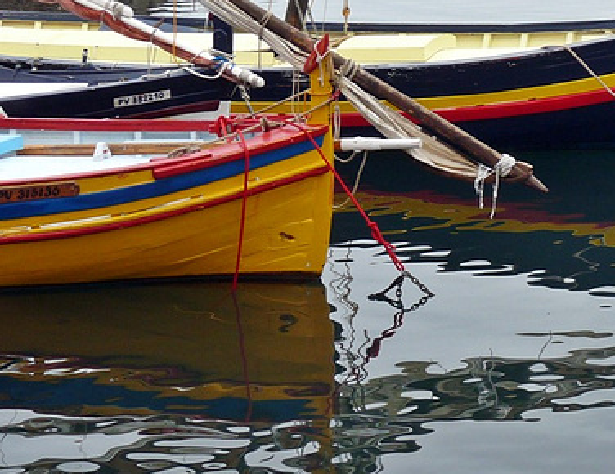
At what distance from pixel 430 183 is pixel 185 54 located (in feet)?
10.4

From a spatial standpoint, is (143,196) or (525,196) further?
(525,196)

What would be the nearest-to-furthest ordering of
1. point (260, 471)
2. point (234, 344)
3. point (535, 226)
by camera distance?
point (260, 471)
point (234, 344)
point (535, 226)

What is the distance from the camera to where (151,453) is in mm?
9270

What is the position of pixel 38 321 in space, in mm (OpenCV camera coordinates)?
(-2178, 680, 11515)

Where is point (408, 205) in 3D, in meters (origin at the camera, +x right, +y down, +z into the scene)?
(1.05, -0.33, 14.64)

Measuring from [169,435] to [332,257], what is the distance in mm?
3977

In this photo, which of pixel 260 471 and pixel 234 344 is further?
pixel 234 344

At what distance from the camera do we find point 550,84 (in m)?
15.3

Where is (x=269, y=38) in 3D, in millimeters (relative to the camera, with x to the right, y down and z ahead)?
(-332, -1710, 12066)

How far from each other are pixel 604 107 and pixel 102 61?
5814 millimetres

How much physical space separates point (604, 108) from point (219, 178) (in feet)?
18.8

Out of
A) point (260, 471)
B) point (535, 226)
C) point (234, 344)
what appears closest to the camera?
point (260, 471)

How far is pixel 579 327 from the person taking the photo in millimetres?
11317

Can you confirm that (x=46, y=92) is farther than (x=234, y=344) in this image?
Yes

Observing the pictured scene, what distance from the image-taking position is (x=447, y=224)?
14.0 metres

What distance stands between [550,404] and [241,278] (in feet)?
10.9

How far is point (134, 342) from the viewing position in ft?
36.5

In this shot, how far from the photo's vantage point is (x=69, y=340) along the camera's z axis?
11.2 m

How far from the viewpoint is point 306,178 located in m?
11.7

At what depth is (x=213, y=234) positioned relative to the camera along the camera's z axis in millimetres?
11855

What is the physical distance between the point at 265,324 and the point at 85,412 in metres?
2.02

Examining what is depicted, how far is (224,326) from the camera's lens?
11.4 m
